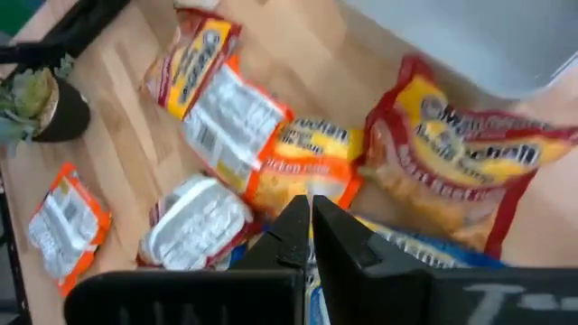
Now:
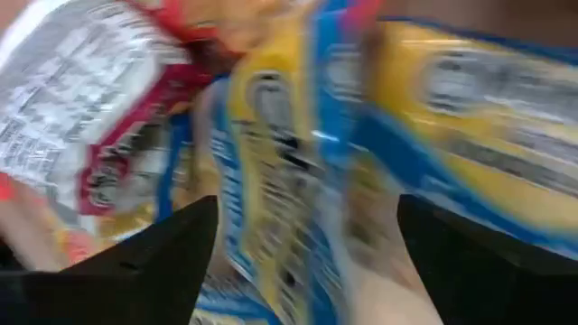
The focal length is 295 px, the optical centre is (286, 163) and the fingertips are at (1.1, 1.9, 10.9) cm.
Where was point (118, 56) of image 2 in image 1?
[229, 215]
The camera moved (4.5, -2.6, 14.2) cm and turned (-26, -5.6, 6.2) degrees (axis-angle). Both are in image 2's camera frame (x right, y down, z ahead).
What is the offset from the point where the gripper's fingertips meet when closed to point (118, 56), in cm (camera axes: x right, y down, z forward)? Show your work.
Same point in image 1: (229, 215)
Lens distortion: small
Corrected for the turn = (229, 215) rotated by (26, 5.6, -6.2) degrees = (257, 83)
Shift in x = 257 - 118 = 139 px
Pixels from centre = 257 - 286 = -29 px
Depth = (focal length * move right - pixels from centre * move ahead) / shift = (295 * 4.5 - (-29) * 14.2) / 139 = (1327.5 - (-411.8)) / 139 = 1739.3 / 139 = 12.5 cm
Right of the camera = (x - centre x) * depth / focal length = (118 - 286) * 12.5 / 295 = -7.1 cm
Down from the camera = (y - centre y) * depth / focal length = (56 - 163) * 12.5 / 295 = -4.5 cm
Offset = (right, down, depth) - fingertips = (-7.1, -4.5, 12.5) - (1.1, 1.9, 10.9) = (-8.2, -6.4, 1.6) cm
If I closed now, would that point be between the fingertips? no
